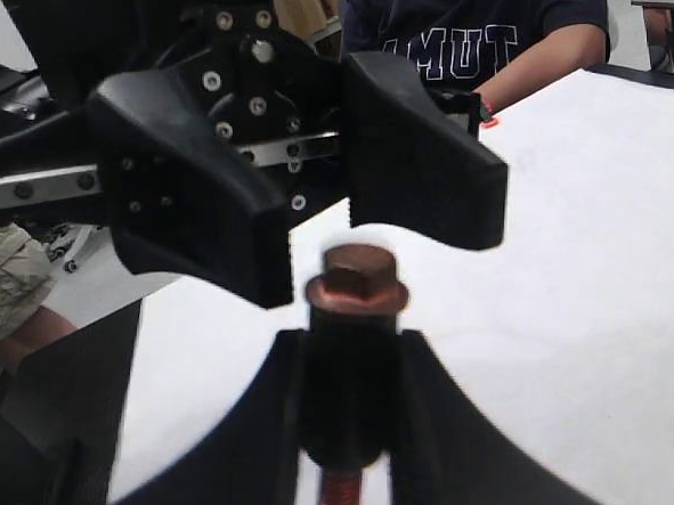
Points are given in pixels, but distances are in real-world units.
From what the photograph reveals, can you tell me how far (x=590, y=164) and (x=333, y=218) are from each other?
27.5 cm

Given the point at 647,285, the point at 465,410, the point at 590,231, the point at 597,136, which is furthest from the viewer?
the point at 597,136

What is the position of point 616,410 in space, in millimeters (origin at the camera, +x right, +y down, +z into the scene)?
(153, 86, 312)

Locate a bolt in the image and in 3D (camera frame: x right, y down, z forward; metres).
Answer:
(355, 279), at (0.003, 0.005, 0.102)

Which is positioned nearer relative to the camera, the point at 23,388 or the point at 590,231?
the point at 590,231

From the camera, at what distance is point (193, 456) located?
0.073 m

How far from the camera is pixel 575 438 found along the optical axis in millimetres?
309

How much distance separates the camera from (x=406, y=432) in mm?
89

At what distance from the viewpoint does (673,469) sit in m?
0.276

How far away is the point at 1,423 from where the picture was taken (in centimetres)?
45.7

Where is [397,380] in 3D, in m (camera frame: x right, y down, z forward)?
(0.011, 0.023, 0.101)

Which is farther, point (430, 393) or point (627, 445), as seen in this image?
point (627, 445)

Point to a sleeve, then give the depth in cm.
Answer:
[343,406], 10.7 cm

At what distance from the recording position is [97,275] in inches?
113.27

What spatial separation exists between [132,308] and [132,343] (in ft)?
0.270

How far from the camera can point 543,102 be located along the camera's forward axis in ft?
2.187

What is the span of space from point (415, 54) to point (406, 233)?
50.6cm

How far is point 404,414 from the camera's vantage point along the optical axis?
0.093 m

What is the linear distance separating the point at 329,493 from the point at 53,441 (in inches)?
19.18
